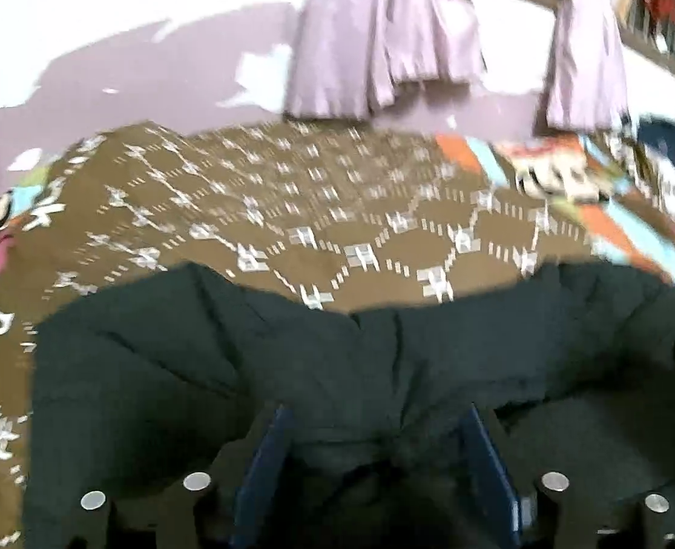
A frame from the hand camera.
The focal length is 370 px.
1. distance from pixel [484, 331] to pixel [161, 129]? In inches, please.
26.3 inches.
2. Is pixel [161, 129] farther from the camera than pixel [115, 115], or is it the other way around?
Pixel [115, 115].
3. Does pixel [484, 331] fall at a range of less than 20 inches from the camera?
Yes.
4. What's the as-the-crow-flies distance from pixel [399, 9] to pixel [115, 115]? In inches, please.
27.9 inches.
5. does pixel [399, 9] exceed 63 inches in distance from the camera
No.
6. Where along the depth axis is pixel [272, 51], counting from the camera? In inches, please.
30.2 inches.
